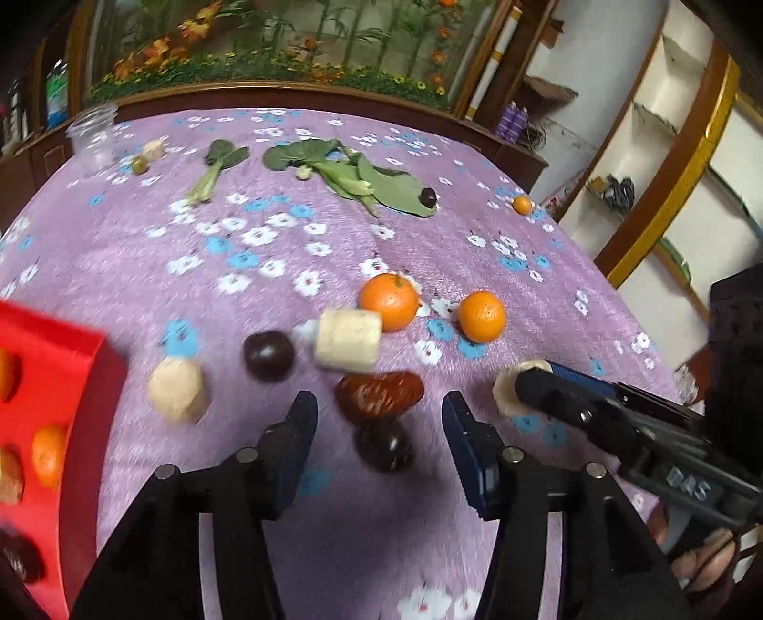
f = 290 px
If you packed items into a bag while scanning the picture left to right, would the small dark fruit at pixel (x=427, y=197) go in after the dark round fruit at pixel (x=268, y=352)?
yes
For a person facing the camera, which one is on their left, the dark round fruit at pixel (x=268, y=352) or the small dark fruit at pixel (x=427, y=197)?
the small dark fruit
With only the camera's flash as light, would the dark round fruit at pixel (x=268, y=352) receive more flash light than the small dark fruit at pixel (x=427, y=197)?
yes
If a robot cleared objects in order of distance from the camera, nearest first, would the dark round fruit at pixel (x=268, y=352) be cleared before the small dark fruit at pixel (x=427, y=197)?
yes
